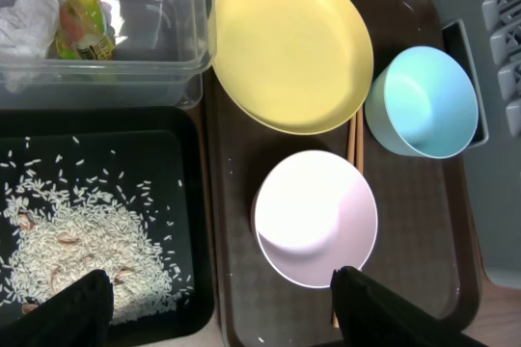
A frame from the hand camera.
[request] Tool tip moves 400 mm along its heading. Still short of the black tray @ [150, 134] afterwards?
[reply] no
[request] On which side, left or right, of the fingers is the black tray @ [150, 134]?
[reply] left
